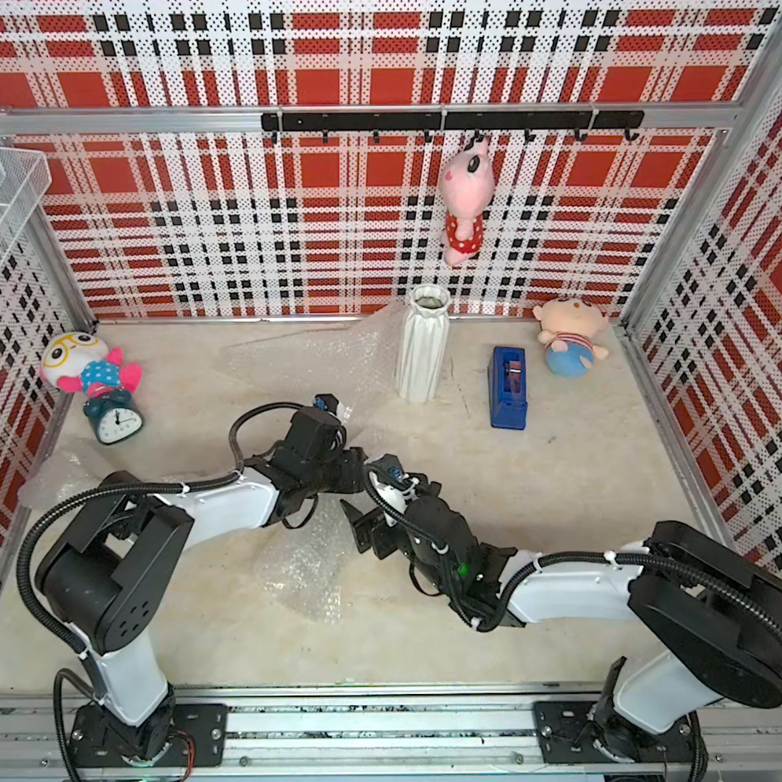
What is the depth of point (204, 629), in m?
0.851
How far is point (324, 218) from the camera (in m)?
1.096
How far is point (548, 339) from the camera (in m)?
1.122
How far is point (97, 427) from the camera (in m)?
1.001
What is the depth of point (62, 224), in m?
1.085
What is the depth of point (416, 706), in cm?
78.1
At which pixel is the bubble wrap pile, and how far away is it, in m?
(355, 364), 1.101 m
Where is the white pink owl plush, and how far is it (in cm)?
(76, 362), 107.9 cm
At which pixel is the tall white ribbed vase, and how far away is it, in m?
(422, 346), 0.978 m
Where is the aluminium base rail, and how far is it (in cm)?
(294, 755), 74.3 cm
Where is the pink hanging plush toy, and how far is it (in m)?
(465, 203), 0.939 m
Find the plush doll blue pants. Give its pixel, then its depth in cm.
(570, 330), 113.8 cm
